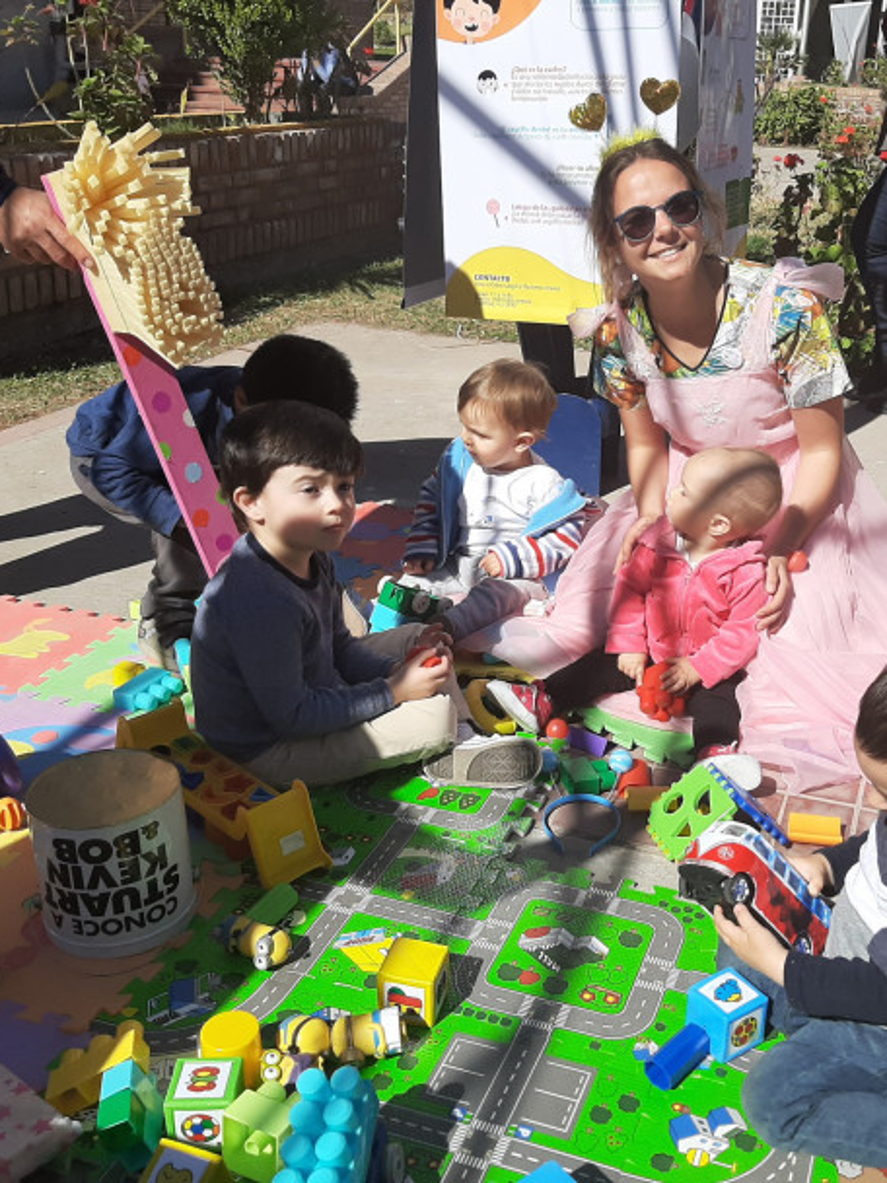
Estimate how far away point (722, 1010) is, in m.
2.381
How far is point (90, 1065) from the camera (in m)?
2.217
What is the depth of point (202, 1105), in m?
2.102
